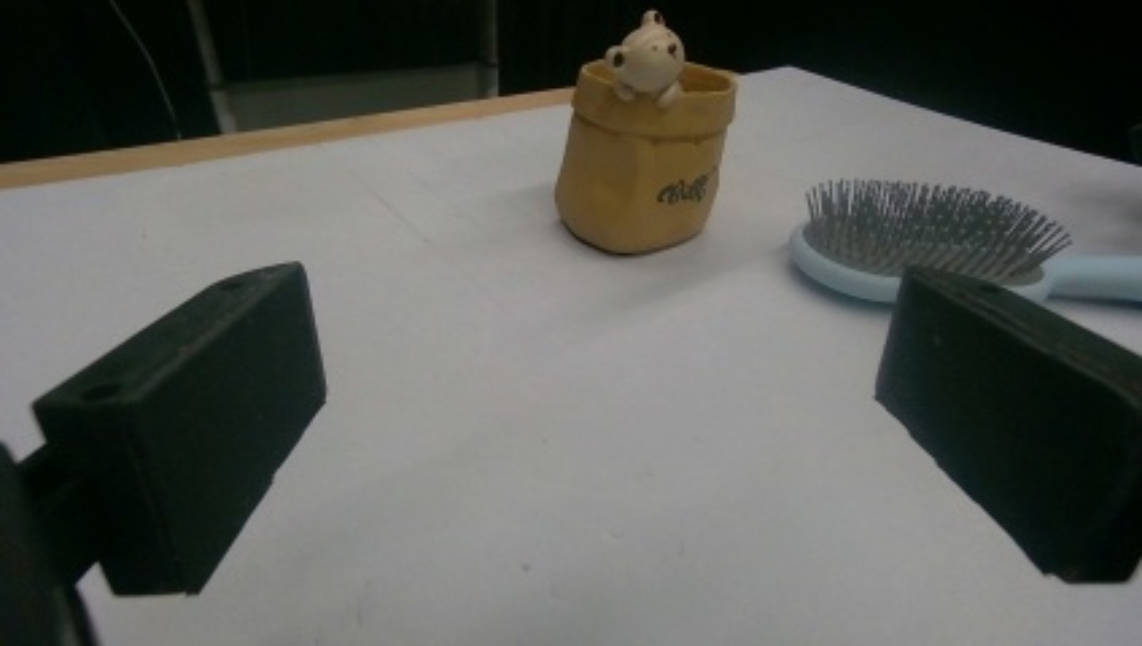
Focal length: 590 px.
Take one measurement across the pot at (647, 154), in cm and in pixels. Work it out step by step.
Real size ≈ 7.4 cm
Edges: (566, 143), (717, 170)
Size in pixels = sqrt((717 - 566)^2 + (170 - 143)^2) = 153 px
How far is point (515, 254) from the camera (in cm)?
28.5
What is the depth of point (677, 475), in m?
0.182
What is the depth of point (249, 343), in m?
0.073
